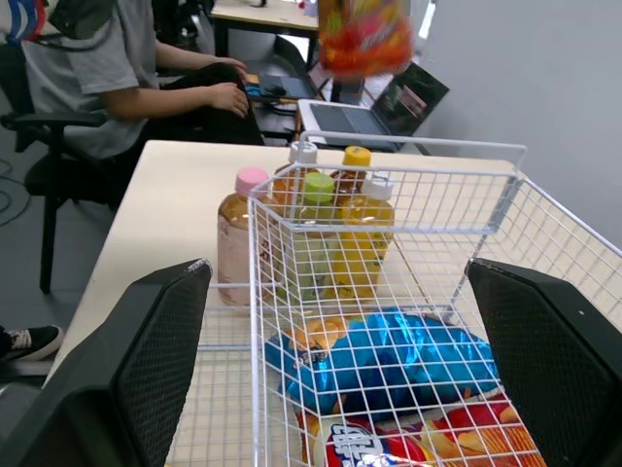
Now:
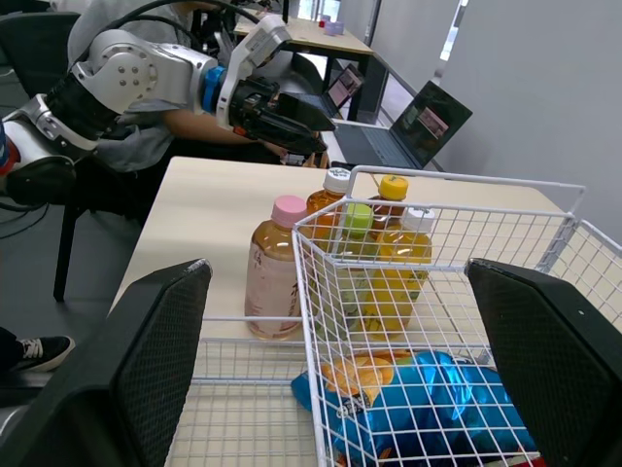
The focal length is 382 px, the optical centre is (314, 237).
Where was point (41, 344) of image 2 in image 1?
[29, 335]
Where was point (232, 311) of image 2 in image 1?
hidden
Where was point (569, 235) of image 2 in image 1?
[513, 194]
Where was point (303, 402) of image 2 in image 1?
[273, 363]
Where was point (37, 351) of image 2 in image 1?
[25, 342]
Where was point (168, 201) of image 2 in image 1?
[143, 183]
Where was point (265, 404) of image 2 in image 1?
[238, 367]
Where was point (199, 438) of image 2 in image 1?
hidden
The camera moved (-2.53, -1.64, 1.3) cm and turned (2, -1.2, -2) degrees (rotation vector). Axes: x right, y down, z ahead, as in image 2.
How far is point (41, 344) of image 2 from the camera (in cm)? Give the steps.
Match in image 1: (29, 335)
Lens distortion: small
Corrected for the turn = (29, 335) rotated by (-2, 1.2, 2) degrees = (35, 338)
Parallax in x = 35 - 41 = -6 px, too small to triangulate
Depth by eye ≈ 106.0 cm
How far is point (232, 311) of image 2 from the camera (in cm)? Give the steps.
Match in image 1: hidden, so can't triangulate
Depth by eye ≈ 40.5 cm
